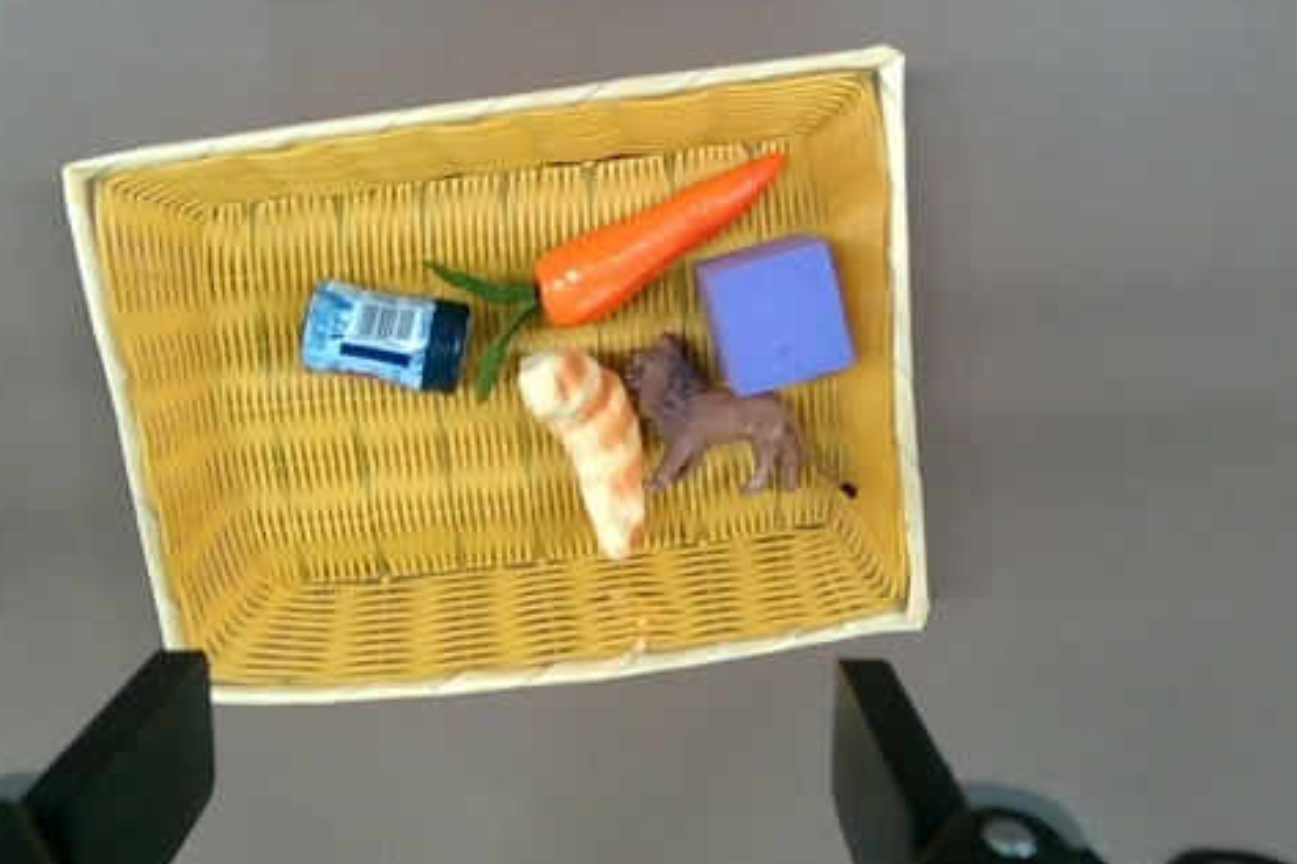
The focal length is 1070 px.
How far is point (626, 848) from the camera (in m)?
0.615
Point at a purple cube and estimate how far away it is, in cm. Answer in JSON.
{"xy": [771, 297], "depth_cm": 50.1}
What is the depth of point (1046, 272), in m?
0.566
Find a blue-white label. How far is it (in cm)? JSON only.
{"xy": [363, 330], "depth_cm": 51.7}
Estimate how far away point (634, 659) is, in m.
0.531
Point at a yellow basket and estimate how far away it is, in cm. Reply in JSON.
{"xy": [352, 536], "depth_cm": 57.9}
